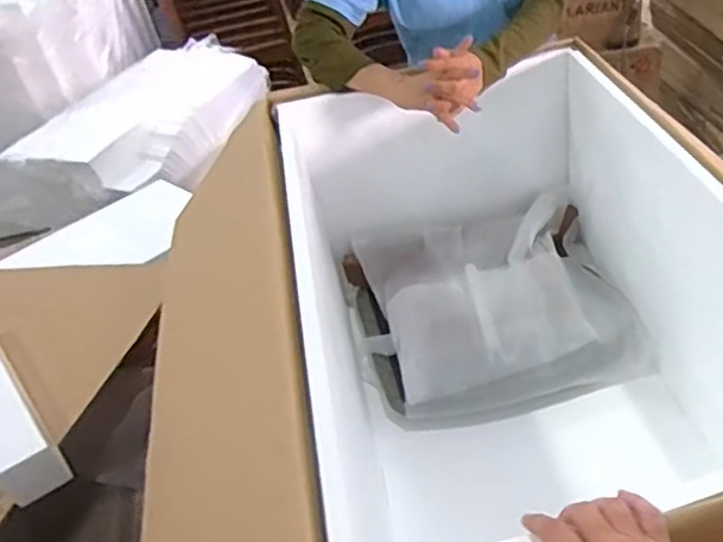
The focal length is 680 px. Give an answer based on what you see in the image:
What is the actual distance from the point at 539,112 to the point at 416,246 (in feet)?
1.165

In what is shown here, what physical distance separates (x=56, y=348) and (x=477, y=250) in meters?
0.768

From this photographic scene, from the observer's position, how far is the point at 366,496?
3.151 ft

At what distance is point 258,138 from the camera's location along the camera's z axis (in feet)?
4.119

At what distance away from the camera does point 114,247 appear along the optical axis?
5.342 ft

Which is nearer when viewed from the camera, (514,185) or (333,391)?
(333,391)

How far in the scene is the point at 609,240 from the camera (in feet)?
4.173

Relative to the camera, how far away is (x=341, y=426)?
3.351ft

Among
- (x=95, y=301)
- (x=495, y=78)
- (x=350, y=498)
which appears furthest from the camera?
(x=95, y=301)

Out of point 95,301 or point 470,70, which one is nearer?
point 470,70

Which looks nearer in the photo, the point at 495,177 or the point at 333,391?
the point at 333,391

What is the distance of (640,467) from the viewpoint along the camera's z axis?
1055mm

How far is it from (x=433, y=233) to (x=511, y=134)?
0.802 feet

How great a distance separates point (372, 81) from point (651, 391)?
0.726 m

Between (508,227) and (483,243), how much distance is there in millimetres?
69

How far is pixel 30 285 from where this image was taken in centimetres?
136.6

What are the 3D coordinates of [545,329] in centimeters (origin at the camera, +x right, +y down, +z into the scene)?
(32.5, 10.1, 115.1)

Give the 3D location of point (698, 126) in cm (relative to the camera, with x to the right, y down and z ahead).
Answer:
(126.7, -55.3, 239.6)

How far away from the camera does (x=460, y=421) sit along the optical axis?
1144 mm

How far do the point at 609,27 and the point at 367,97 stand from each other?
1.373 meters

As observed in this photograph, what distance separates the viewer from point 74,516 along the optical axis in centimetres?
117.2

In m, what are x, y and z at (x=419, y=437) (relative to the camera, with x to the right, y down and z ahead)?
(0.105, 0.284, 1.152)

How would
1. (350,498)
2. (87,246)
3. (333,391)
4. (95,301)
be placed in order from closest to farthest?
(350,498) → (333,391) → (95,301) → (87,246)
